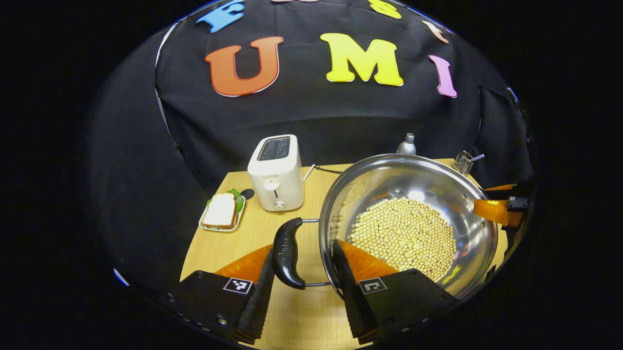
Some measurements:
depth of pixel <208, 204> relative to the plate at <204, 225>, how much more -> 5.7 cm
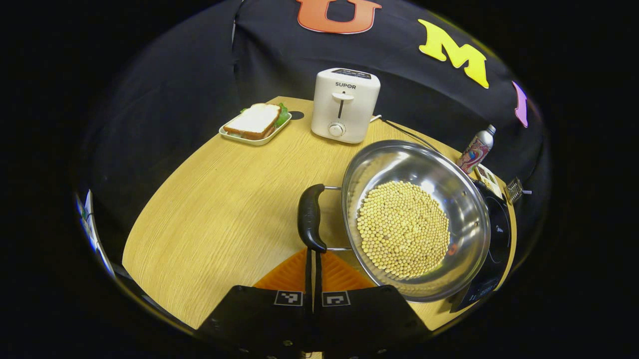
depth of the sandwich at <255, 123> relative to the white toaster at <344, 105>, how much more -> 3.8 cm
